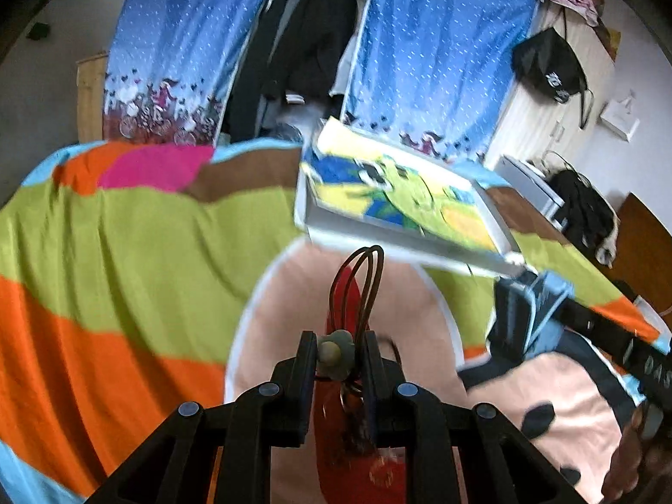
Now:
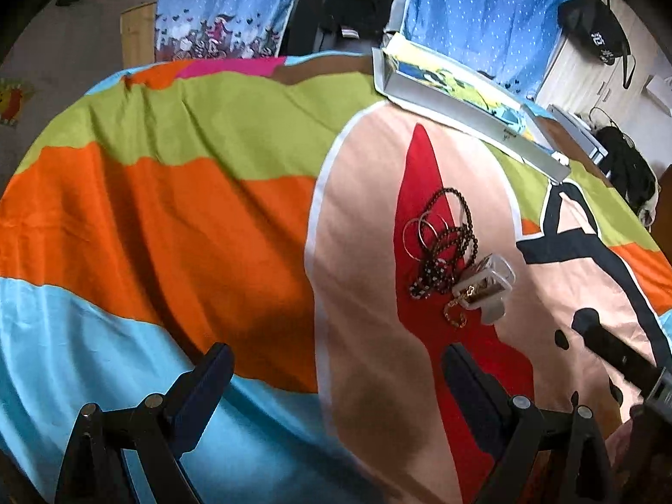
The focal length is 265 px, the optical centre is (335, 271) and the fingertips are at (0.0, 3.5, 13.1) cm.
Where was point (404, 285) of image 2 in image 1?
[325, 459]
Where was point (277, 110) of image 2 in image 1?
[185, 259]
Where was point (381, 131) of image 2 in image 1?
[297, 286]
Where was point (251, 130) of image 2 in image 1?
[160, 286]
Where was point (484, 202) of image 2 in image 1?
[419, 342]
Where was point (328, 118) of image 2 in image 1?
[238, 273]
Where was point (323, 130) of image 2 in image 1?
[230, 298]
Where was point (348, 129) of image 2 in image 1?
[258, 292]
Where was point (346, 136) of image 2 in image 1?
[256, 303]
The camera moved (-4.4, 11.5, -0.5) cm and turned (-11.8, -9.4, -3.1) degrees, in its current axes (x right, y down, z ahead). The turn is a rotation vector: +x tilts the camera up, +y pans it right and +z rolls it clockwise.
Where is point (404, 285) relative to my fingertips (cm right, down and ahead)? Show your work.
Same point in image 1: (325, 459)
Lens distortion: too large to triangulate
Depth ~ 23.3 cm
Right of the camera ~ 6.2 cm
Down from the camera ~ 1.3 cm
Offset = (right, down, depth) - fingertips = (6.2, 1.3, 23.3) - (0.0, 3.5, 13.1) = (6.2, -2.2, 10.2) cm
Would closing now pinch that exact spot? no
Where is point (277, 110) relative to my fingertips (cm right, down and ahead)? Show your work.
Same point in image 1: (185, 259)
Lens distortion: too large to triangulate
Depth ~ 25.8 cm
Right of the camera ~ -6.7 cm
Down from the camera ~ -18.5 cm
Offset = (right, down, depth) - fingertips = (-6.7, -18.5, 25.8) - (0.0, 3.5, 13.1) = (-6.7, -22.0, 12.7) cm
Would closing now pinch that exact spot? no
